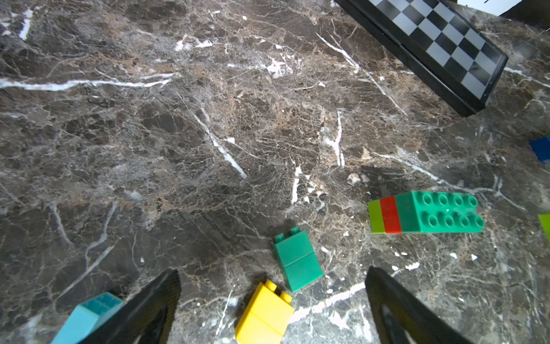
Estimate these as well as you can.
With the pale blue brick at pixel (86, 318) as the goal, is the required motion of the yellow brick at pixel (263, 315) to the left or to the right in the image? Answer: Left.
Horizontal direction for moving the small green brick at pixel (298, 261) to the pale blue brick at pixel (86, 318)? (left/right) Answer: Left.
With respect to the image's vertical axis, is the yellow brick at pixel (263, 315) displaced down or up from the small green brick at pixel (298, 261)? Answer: Down.
